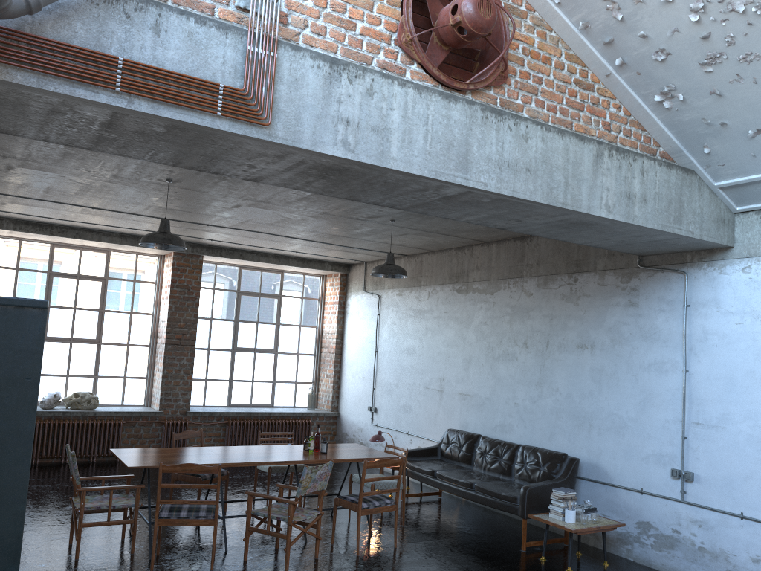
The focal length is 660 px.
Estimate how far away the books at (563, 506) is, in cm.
726.1
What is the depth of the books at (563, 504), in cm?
726.4
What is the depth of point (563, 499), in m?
7.256
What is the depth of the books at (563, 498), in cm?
726.4
